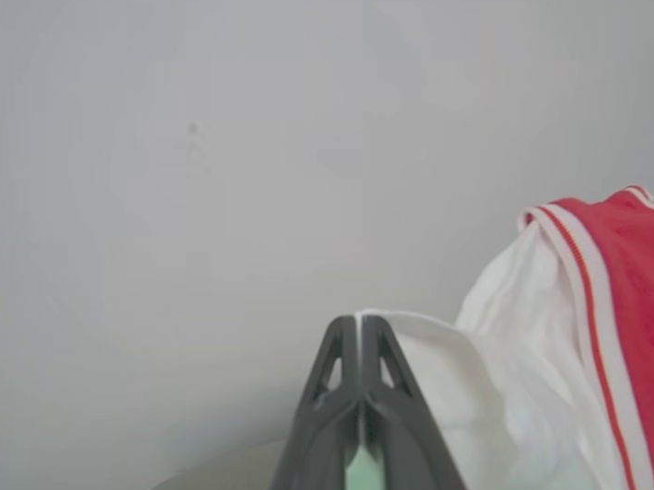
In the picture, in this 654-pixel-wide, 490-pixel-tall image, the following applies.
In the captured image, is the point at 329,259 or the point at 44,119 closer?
the point at 44,119

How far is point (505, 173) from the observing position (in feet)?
1.535

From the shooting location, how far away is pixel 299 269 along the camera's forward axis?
0.519 m

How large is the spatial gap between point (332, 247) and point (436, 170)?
140mm

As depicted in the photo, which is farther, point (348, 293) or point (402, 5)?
point (348, 293)

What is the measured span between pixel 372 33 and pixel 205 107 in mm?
156

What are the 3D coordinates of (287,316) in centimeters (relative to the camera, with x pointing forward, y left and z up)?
(55.9, 4.8, -8.9)

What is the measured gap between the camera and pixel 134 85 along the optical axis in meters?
0.392

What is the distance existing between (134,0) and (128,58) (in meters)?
0.045

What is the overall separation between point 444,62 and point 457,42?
0.019 metres

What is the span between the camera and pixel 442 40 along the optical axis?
38.4 cm

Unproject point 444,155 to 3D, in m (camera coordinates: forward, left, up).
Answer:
(0.449, -0.118, 0.089)

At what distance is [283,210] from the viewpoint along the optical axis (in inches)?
18.56

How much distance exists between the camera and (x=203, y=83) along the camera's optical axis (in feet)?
1.292

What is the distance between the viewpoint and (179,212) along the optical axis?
46.4cm

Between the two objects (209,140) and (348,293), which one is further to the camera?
(348,293)

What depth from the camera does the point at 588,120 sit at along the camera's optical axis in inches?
17.31

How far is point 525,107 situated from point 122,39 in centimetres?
35.6

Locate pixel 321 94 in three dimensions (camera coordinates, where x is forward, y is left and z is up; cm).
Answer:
(40.5, 0.5, 13.3)

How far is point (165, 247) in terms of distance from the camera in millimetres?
488

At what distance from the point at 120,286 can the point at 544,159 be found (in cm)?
47.4
